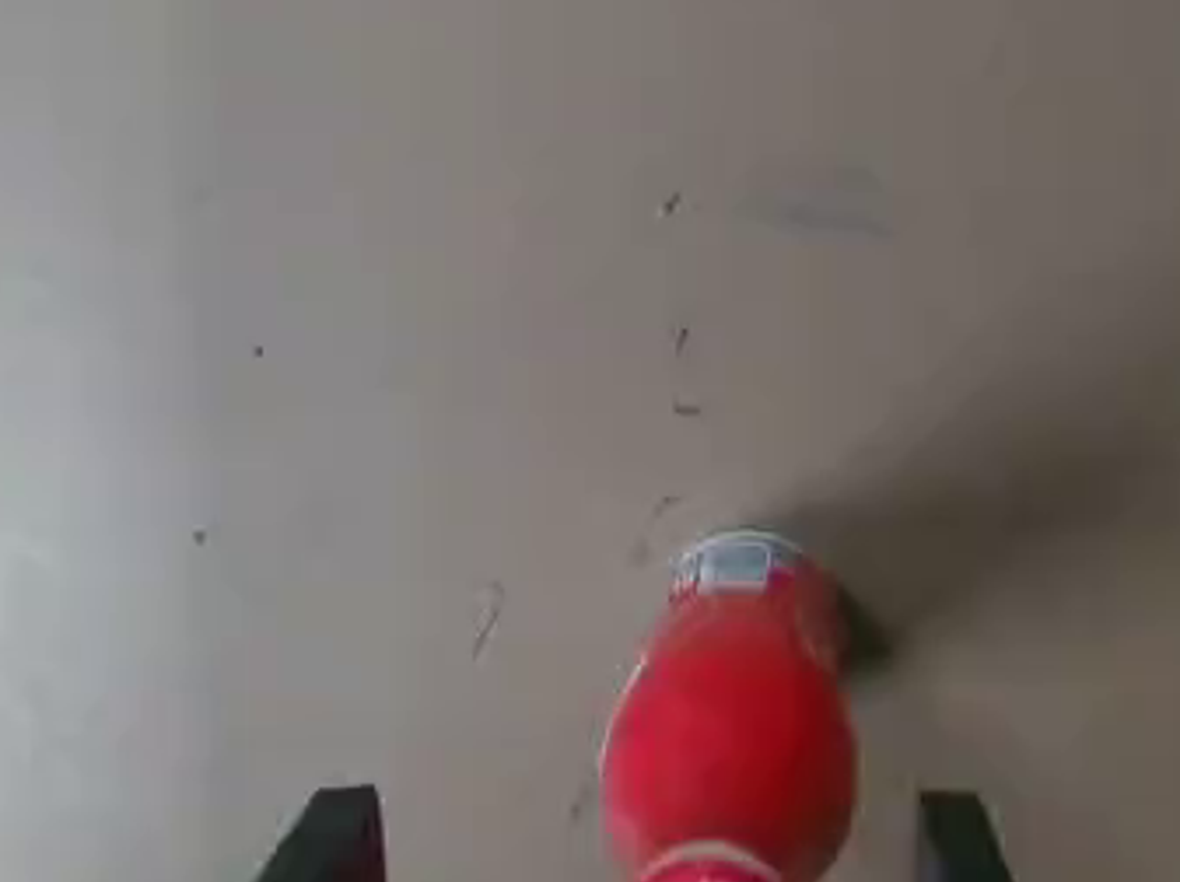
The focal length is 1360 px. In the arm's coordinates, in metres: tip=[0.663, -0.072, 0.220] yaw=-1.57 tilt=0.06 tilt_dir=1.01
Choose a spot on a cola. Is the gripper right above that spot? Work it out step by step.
Cola: at (726, 799)
Spot straight below the gripper: (742, 499)
Gap right in the picture: about 0.004 m
Gap up in the picture: about -0.024 m
Picture right, in the arm's axes = (cos(yaw), sin(yaw)) = (cos(-1.57), sin(-1.57)) = (0.001, -1.000)
Picture up, in the arm's axes = (-sin(yaw), cos(yaw)) = (1.000, 0.001)
Move = gap right * picture right + gap up * picture up = 0.004 * (0.001, -1.000) + (-0.024) * (1.000, 0.001) = (-0.024, -0.004) m
Goal = tip + move = (0.663, -0.072) + (-0.024, -0.004) = (0.639, -0.076) m
Distance to move = sqrt((-0.024)^2 + (-0.004)^2) = 0.024 m
Lined up (within 0.02 m)? 0.024 >= 0.02, so no
